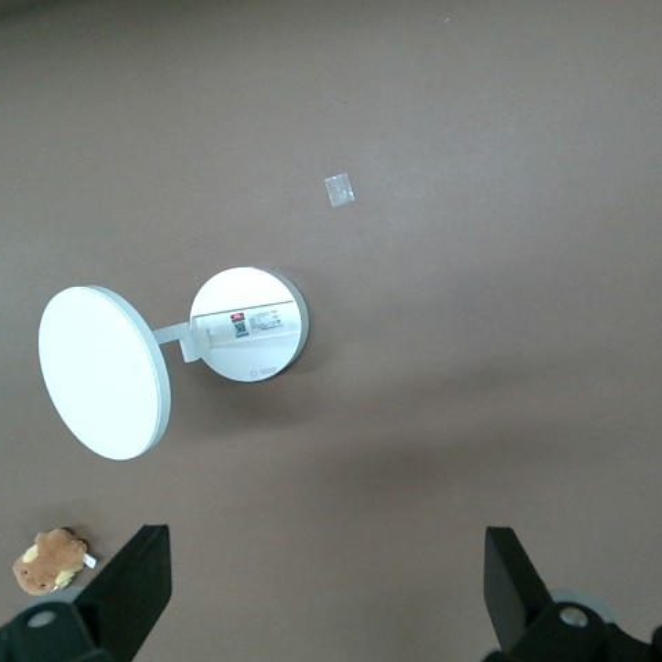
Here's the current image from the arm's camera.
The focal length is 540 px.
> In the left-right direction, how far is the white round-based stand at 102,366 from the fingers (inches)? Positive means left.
6.1
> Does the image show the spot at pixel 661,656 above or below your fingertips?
below
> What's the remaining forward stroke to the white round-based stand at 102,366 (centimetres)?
17.7
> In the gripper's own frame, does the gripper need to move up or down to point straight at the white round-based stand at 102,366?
up
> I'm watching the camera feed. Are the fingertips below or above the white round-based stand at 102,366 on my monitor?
below
